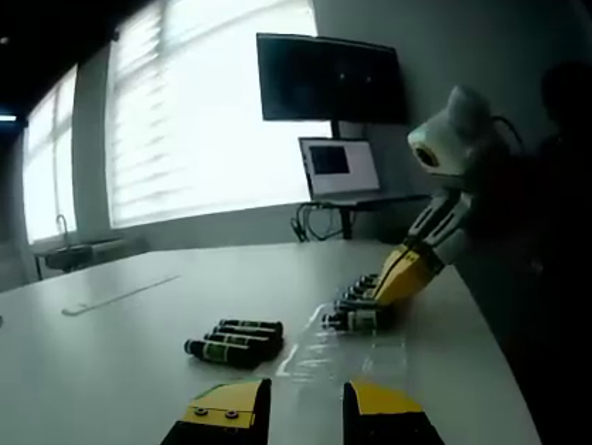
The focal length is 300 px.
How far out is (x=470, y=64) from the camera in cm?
107.8

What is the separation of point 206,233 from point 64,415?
1.756m

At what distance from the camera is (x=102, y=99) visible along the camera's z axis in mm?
2291

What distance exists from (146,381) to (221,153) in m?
1.723

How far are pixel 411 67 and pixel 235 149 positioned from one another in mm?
1096

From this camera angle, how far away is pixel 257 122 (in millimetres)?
1705

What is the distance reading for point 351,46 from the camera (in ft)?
3.771

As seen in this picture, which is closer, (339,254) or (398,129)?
(339,254)

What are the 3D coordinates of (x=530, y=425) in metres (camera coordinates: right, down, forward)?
(0.132, 0.105, 0.097)

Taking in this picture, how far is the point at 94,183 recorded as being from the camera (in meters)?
2.312

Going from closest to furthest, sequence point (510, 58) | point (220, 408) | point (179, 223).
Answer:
point (220, 408)
point (510, 58)
point (179, 223)

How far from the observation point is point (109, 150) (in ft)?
7.340

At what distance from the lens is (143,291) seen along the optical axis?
53.0 centimetres

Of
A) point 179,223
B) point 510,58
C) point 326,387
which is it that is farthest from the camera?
point 179,223

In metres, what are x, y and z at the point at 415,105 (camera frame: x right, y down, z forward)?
(0.530, -0.542, 1.208)

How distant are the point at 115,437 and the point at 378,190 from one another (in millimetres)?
1248

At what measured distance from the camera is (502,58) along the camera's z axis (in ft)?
3.304

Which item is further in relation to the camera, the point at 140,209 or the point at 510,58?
the point at 140,209

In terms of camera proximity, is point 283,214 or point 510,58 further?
point 283,214

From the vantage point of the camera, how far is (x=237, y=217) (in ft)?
5.811

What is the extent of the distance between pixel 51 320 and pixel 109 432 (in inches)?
16.09

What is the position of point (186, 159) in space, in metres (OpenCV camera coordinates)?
(-0.736, -0.442, 1.914)

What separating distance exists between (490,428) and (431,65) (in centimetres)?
144.9
